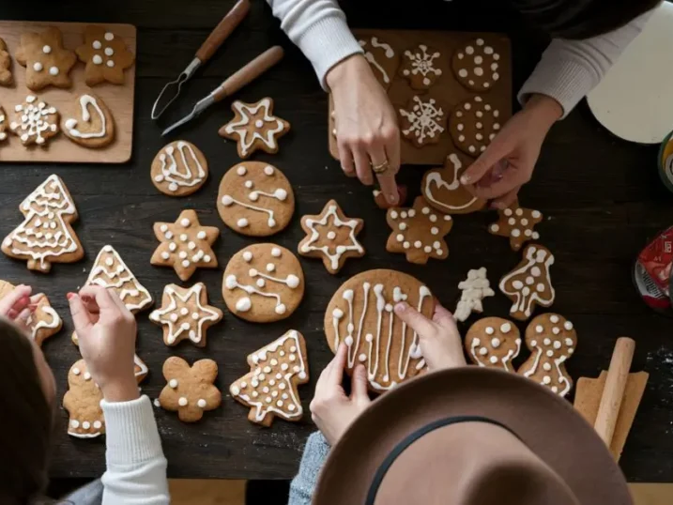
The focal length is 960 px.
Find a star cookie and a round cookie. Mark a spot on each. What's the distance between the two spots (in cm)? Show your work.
Star cookie: pixel (254, 127), depth: about 107.4 cm
Round cookie: pixel (378, 325), depth: about 104.6 cm
Difference in the image plane: about 25.6 cm
Depth difference = 107.4 - 104.6 = 2.8 cm
Distance = sqrt(difference in the image plane^2 + depth difference^2) = sqrt(25.6^2 + 2.8^2) = 25.8 cm
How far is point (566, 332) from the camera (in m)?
1.039
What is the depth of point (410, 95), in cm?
108.9
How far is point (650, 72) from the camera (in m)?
1.090
